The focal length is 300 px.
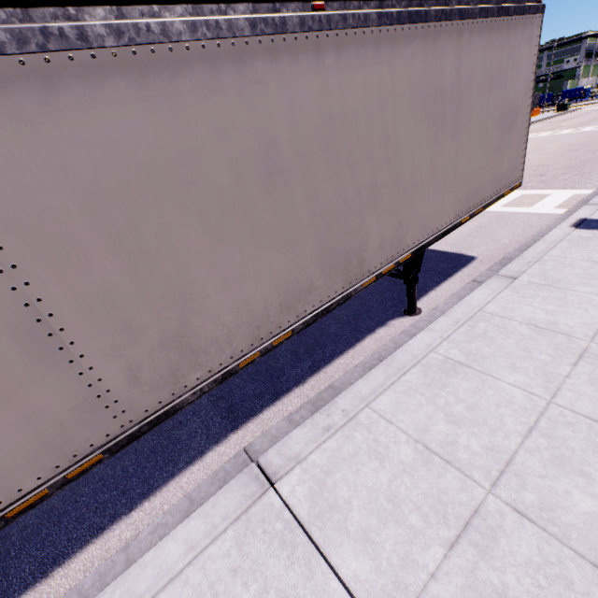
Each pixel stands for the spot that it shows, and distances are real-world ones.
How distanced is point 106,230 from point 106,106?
77cm

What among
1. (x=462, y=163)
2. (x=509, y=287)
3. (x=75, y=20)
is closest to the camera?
(x=75, y=20)

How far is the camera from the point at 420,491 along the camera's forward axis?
2.45 meters

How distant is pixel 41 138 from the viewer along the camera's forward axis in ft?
5.74

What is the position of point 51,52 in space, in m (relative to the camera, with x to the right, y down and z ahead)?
(-1.39, -1.38, 1.68)

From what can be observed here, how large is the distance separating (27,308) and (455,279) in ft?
20.9

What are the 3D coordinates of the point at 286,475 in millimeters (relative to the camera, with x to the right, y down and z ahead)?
(-117, 1630, 2768)

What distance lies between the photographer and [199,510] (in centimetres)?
265

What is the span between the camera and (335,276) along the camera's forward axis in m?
3.52

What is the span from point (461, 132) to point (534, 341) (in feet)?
9.90

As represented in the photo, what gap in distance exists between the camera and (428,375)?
3539 millimetres

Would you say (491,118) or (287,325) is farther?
(491,118)

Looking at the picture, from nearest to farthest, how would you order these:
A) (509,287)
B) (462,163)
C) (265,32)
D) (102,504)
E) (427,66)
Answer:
(265,32)
(102,504)
(427,66)
(462,163)
(509,287)

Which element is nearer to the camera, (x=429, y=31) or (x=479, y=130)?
(x=429, y=31)

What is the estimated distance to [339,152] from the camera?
10.1ft

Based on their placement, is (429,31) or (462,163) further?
(462,163)

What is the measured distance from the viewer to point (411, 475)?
257 centimetres

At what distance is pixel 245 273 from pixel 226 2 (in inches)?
78.7

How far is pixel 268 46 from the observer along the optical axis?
7.78 ft

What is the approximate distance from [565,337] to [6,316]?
17.8ft

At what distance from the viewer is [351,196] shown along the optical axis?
333cm

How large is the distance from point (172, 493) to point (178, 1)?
4.23 meters

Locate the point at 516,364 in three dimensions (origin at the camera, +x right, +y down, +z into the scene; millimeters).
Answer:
(2499, 758, 3439)
